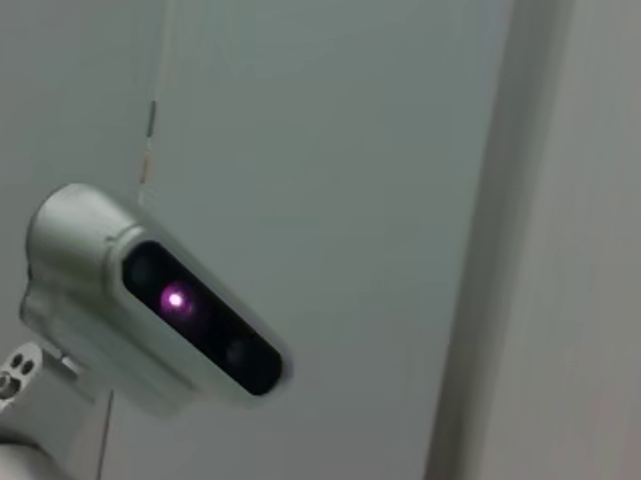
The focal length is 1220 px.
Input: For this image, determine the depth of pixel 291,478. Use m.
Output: approx. 1.37 m
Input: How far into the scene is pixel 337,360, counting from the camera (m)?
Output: approx. 1.34 m
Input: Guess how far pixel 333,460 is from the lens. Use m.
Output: approx. 1.36 m
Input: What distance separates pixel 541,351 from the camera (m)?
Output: approx. 1.14 m
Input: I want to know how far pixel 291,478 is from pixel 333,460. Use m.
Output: approx. 0.05 m
